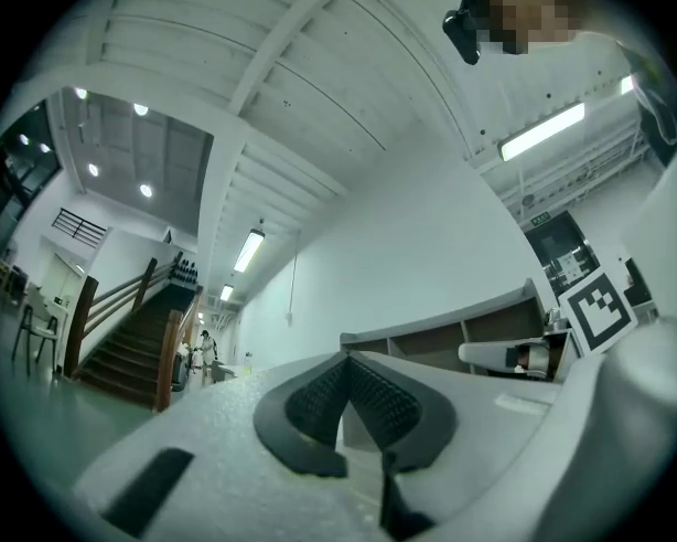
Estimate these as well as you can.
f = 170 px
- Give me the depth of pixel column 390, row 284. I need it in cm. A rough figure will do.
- approx. 91 centimetres
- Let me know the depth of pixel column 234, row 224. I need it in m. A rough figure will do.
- approx. 2.20 metres
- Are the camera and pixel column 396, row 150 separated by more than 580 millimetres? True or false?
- true
